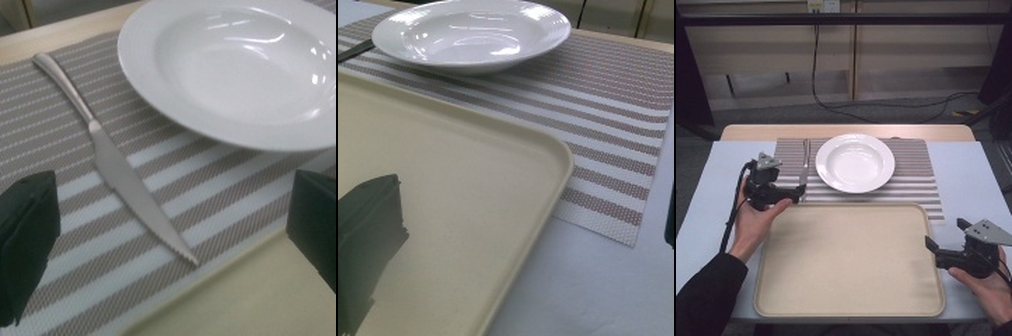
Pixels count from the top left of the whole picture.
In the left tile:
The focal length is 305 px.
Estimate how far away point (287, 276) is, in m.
0.169
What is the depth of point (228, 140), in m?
0.184
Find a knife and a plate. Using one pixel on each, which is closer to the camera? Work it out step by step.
Knife: pixel (109, 158), depth ≈ 21.3 cm
Plate: pixel (252, 69), depth ≈ 27.3 cm
Compare the depths: 21.3 < 27.3
Closer to the camera: knife
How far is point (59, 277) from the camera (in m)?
0.168
